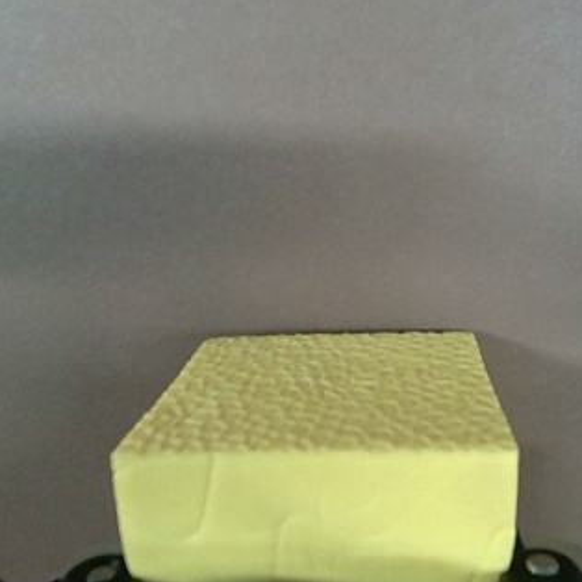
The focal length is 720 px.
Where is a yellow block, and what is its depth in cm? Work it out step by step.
Pixel: (316, 488)
Endpoints: (117, 503), (514, 503)
Apparent span = 514 - 117 = 397 px
True span: about 5.9 cm
Depth = focal length * true span / apparent span = 720 * 5.9 / 397 = 10.7 cm
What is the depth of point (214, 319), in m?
0.166
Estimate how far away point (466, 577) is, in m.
0.108
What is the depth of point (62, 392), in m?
0.171
